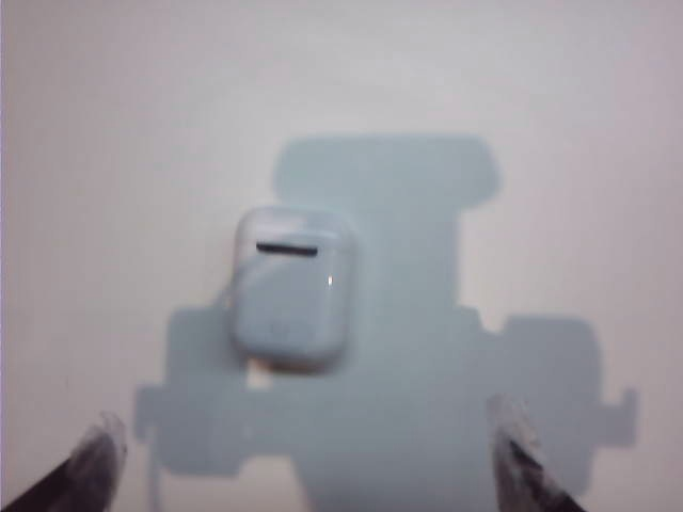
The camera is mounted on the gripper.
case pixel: (x=291, y=287)
